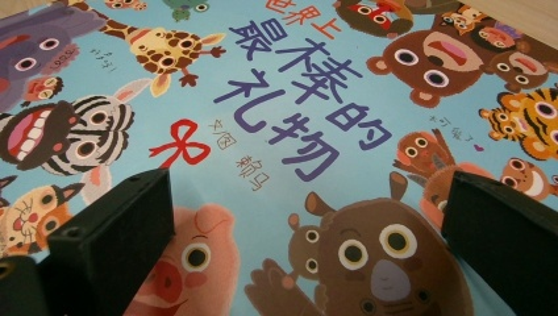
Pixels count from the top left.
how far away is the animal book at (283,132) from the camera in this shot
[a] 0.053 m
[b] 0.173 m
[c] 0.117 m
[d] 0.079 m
[c] 0.117 m

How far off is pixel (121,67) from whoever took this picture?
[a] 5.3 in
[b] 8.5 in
[a] 5.3 in

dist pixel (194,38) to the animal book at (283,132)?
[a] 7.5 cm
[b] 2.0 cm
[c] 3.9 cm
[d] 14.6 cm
[a] 7.5 cm

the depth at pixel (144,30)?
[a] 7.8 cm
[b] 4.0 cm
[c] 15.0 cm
[c] 15.0 cm

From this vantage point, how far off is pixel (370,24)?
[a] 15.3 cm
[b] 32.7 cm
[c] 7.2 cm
[a] 15.3 cm

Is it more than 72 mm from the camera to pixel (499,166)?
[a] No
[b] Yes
[b] Yes

